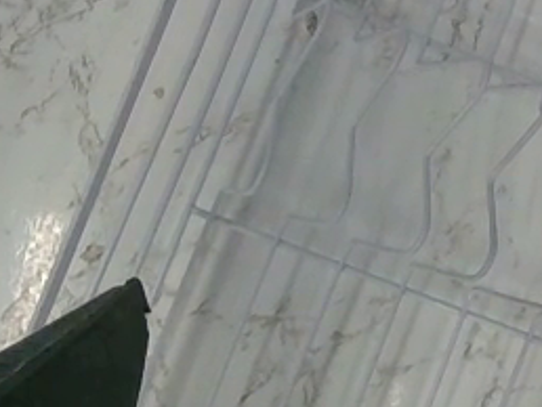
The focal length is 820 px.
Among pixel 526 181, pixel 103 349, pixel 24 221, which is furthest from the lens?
pixel 24 221

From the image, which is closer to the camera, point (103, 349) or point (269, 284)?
point (103, 349)

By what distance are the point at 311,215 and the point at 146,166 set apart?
0.270 ft

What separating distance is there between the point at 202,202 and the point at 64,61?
0.096 m

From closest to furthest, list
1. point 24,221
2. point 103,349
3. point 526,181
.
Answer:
point 103,349 < point 526,181 < point 24,221

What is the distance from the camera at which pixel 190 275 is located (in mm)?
397

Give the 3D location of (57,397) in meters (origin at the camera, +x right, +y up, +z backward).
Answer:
(-0.028, -0.026, -0.116)

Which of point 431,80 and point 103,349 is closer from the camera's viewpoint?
point 103,349

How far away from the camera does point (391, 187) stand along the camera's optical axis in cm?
39.0

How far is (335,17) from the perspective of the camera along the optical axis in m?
0.398

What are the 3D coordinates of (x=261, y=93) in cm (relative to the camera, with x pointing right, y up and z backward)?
(-0.4, 5.3, -40.0)

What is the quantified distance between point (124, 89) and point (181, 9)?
47mm

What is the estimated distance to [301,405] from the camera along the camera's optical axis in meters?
0.387

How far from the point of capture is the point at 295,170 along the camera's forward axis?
395mm

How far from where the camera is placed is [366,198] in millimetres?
391

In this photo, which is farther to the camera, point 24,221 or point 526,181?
point 24,221

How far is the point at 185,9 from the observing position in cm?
40.7

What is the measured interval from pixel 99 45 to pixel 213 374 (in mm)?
167

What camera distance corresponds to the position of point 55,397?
11.5 cm

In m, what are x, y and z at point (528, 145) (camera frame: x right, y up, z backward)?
(0.124, 0.028, -0.384)

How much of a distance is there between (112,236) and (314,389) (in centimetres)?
12.0

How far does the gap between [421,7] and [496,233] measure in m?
0.116

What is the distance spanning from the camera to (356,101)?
39.5cm
